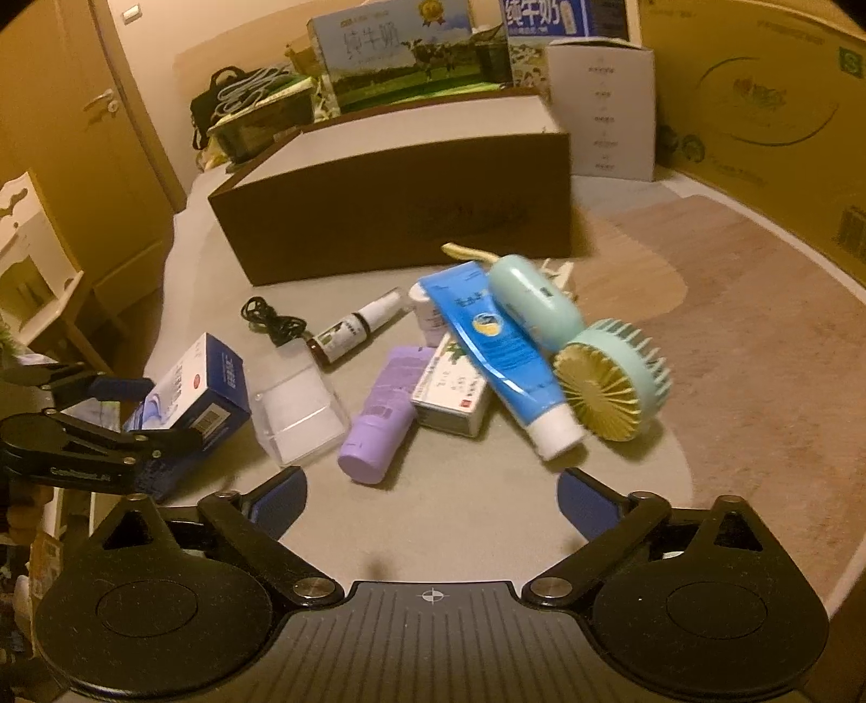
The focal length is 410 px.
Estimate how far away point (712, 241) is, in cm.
32.6
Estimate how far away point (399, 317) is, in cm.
32.9
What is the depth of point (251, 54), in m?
1.139
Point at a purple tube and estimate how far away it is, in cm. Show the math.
Pixel: (385, 417)
Edge pixels: (365, 400), (412, 425)
Size in the image = √((412 − 365)² + (425 − 400)²) = 53 px
Physical size ≈ 3.3 cm
Distance = focal length × physical size ÷ size in the image = 410 × 3.3 ÷ 53 = 25.5 cm
